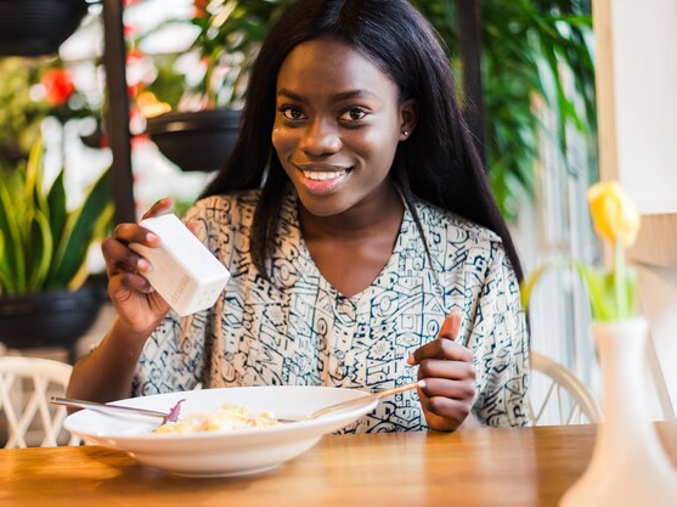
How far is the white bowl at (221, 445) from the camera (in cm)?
96.2
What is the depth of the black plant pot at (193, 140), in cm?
234.4
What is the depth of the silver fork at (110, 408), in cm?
113.4
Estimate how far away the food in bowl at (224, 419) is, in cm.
100.6
